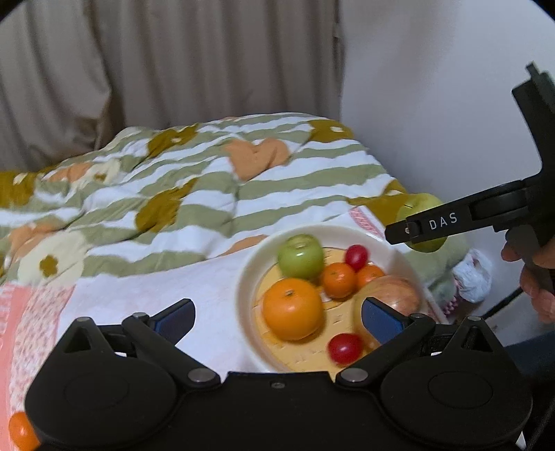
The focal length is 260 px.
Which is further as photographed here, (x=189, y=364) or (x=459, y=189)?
(x=459, y=189)

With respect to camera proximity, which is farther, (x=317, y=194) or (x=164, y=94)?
(x=164, y=94)

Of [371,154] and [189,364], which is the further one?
[371,154]

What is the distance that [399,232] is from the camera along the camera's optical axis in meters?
0.19

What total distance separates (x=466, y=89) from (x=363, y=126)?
1.955 feet

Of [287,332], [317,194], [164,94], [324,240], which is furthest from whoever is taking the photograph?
[164,94]

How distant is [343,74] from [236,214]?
0.93 m

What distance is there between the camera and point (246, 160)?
770 mm

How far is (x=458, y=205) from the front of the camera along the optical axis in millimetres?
121

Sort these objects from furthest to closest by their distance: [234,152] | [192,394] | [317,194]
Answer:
1. [234,152]
2. [317,194]
3. [192,394]

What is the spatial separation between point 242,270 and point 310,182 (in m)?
0.53

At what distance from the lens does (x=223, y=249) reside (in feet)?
1.86

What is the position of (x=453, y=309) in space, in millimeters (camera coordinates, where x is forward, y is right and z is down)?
(677, 570, 218)

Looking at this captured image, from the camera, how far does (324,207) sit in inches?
23.33

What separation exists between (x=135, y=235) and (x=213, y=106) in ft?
2.83

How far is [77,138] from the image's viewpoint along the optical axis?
0.92 m

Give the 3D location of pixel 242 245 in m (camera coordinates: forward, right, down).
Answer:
(0.559, -0.077, 0.007)

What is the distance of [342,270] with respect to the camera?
25.9cm

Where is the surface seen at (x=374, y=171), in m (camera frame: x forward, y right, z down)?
(0.745, 0.298, -0.217)

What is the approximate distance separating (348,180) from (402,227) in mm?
580

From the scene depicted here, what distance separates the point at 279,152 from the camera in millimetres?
818

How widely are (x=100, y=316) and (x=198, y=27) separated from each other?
3.976 feet

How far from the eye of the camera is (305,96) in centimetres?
124.7
